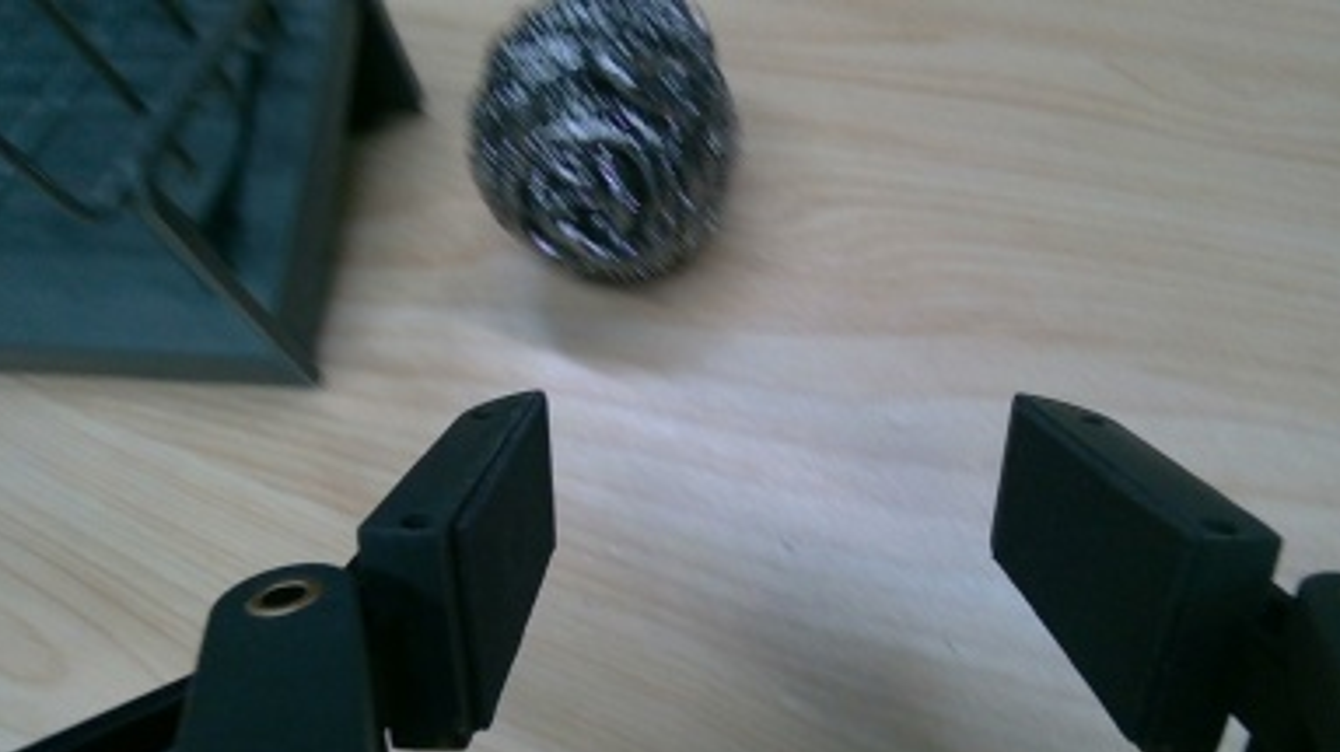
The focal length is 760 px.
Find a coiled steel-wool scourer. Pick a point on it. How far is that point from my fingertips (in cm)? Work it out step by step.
Where the fingertips would meet: at (772, 477), depth ≈ 11.2 cm
Coiled steel-wool scourer: at (603, 113), depth ≈ 13.9 cm
Ahead = object depth - fingertip depth = 13.9 - 11.2 = 2.7 cm
Right of the fingertips ≈ -2.9 cm
Down from the fingertips ≈ -6.5 cm
Total distance = sqrt(ahead^2 + right^2 + down^2) = sqrt(2.7^2 + (-2.9)^2 + (-6.5)^2) = 7.6 cm
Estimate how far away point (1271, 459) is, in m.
0.144
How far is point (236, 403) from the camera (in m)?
0.171
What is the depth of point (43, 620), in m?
0.151
